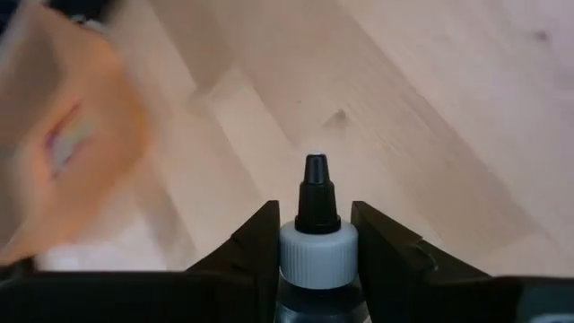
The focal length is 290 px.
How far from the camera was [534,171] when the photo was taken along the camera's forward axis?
16.3 centimetres

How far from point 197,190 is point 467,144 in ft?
0.744

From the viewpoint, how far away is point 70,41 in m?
0.306

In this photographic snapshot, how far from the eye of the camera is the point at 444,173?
18.4 cm

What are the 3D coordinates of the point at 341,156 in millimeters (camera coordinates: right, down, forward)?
(38, -6, 215)

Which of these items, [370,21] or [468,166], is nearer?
[468,166]

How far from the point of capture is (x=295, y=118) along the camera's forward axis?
0.234 metres

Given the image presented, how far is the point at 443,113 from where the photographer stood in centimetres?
18.5

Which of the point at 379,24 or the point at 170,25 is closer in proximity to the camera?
the point at 379,24

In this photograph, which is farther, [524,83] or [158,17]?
[158,17]

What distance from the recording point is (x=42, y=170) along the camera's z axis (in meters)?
0.419

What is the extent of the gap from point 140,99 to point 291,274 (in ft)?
1.028

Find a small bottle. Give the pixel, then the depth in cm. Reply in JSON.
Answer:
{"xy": [312, 244], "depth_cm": 8.3}

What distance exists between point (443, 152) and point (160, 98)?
10.83 inches

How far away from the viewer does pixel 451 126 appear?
0.600 ft

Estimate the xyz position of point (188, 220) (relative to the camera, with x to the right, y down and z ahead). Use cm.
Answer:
(-9.9, 5.5, 28.4)

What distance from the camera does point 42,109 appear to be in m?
0.398

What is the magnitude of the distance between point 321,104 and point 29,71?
0.370 m
